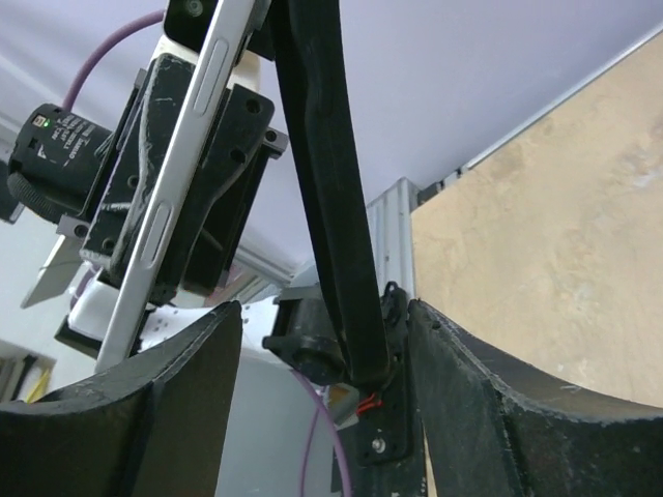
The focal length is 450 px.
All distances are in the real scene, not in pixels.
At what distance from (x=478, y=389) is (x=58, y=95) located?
0.828 meters

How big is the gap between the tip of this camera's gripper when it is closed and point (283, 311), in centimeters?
29.7

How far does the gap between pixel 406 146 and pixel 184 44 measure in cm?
45.6

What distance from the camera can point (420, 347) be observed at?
12.1cm

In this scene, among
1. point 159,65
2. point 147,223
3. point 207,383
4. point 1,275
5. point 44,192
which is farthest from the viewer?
point 1,275

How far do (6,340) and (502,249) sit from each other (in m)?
2.543

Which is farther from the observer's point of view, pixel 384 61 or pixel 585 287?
pixel 384 61

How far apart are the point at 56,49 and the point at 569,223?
0.711 meters

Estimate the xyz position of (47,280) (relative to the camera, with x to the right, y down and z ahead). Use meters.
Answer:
(-0.734, 0.082, 1.139)

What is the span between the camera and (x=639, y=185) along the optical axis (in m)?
0.378

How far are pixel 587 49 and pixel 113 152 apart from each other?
1.708 feet

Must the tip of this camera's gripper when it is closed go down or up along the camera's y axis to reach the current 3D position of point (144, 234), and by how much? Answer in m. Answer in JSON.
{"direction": "up", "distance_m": 0.032}

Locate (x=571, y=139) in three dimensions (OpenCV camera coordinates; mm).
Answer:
(246, -112, 463)

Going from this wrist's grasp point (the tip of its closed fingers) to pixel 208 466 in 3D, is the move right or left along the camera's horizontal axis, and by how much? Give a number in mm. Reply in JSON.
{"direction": "left", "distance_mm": 20}

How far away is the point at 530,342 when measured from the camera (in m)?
0.387

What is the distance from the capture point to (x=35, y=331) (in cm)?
228.7

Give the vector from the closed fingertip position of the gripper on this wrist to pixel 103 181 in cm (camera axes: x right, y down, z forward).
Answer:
(-10.7, -6.1, 6.8)

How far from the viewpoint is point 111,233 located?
192 mm

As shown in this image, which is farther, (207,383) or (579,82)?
(579,82)

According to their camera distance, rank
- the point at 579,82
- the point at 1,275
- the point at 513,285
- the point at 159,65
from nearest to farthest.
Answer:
the point at 159,65
the point at 513,285
the point at 579,82
the point at 1,275

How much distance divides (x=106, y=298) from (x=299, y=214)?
0.394m

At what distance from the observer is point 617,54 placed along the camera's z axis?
1.623ft

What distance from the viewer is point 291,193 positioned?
731 millimetres

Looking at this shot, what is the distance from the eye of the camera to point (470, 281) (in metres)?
0.478

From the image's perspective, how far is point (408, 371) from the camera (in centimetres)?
10.8

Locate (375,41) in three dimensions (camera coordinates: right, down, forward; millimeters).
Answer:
(53, -249, 543)

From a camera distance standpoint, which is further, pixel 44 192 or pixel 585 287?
pixel 585 287
